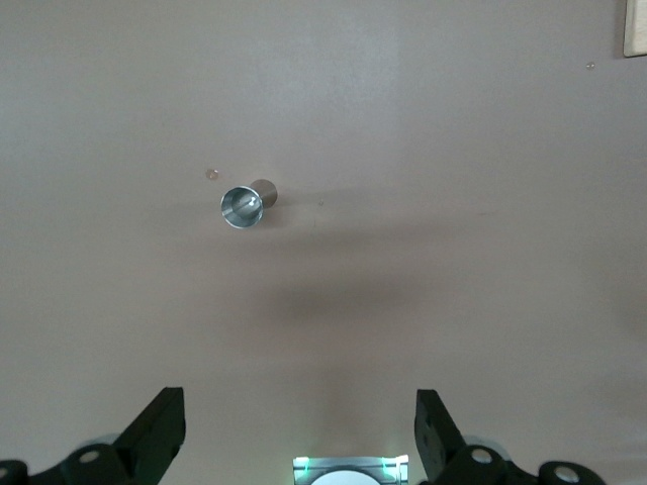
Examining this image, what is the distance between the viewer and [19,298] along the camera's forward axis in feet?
1.980

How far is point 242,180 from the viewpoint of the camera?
545 millimetres

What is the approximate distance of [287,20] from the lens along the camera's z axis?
1.604 ft

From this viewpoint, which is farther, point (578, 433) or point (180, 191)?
point (578, 433)

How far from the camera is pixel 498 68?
49.6 centimetres

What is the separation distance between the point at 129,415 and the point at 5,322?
9.66 inches

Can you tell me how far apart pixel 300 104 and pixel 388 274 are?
0.876 ft

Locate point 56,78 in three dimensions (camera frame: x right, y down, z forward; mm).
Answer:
(-360, -224, 515)

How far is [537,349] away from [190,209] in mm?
563

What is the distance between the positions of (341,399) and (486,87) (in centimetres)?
50.8

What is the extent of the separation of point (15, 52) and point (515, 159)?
674 mm

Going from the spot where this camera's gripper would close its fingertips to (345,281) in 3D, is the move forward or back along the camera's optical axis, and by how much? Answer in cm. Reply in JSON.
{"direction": "forward", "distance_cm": 41.6}

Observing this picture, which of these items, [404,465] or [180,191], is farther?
[404,465]

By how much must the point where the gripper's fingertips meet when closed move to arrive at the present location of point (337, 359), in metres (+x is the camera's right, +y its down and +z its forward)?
(0.026, 0.115, 0.451)

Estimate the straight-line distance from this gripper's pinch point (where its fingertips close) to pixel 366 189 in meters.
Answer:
0.410

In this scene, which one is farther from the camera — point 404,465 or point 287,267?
point 404,465

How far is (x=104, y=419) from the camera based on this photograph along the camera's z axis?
26.03 inches

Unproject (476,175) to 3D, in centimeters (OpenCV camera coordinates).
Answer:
(20.4, -9.7, 53.3)

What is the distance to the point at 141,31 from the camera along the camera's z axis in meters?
0.497

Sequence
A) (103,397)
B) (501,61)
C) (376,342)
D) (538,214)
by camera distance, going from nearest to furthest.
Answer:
(501,61) → (538,214) → (376,342) → (103,397)

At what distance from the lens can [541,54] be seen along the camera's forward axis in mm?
490

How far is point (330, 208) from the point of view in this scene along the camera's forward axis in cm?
55.2

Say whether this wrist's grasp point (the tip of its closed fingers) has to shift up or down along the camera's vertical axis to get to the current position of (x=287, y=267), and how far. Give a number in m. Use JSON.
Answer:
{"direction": "up", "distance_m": 0.032}

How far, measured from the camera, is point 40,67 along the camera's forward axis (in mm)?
512

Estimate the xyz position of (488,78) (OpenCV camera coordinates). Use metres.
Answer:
(0.208, -0.217, 0.499)

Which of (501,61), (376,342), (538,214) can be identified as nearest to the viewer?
(501,61)

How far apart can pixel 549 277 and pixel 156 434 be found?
1.918ft
